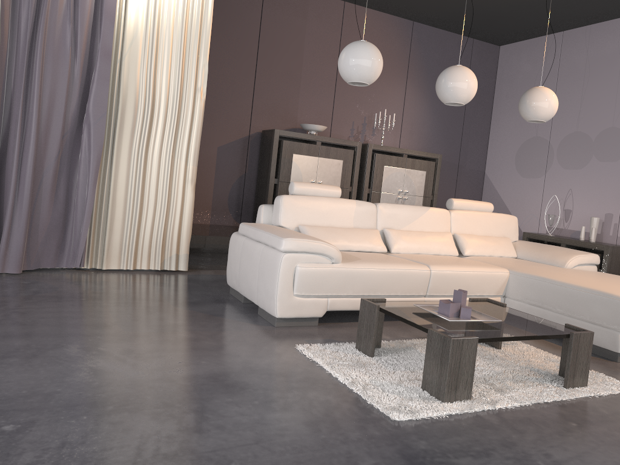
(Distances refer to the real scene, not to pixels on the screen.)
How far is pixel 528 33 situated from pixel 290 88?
3.13 metres

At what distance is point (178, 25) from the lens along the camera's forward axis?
429 cm

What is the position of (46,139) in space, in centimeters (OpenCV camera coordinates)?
(-187, -47, 381)

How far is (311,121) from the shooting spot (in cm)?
618

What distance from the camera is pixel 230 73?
571 centimetres

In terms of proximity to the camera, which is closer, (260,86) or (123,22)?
(123,22)

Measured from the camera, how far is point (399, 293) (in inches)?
136

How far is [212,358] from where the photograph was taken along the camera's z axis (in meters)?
2.48

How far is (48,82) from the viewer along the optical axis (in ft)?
12.3

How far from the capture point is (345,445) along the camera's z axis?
1.78 metres

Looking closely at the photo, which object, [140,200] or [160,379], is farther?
[140,200]

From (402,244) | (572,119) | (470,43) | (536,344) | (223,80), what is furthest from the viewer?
(470,43)

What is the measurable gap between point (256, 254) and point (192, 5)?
2.24 metres

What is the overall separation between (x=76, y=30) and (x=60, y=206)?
128cm

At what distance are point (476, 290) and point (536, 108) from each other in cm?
163

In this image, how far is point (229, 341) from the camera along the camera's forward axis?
277 centimetres

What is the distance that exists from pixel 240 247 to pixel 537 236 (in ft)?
12.8

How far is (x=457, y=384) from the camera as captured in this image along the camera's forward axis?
2.24 m

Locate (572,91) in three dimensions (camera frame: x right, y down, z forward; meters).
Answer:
(3.08, -1.34, 6.29)

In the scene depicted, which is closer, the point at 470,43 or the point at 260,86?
the point at 260,86

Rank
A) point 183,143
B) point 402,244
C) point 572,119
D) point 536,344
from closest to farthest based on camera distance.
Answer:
point 536,344 < point 402,244 < point 183,143 < point 572,119

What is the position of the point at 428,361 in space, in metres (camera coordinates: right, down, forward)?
(0.51, 0.67, 2.32)

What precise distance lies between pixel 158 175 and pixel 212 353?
2.16 meters
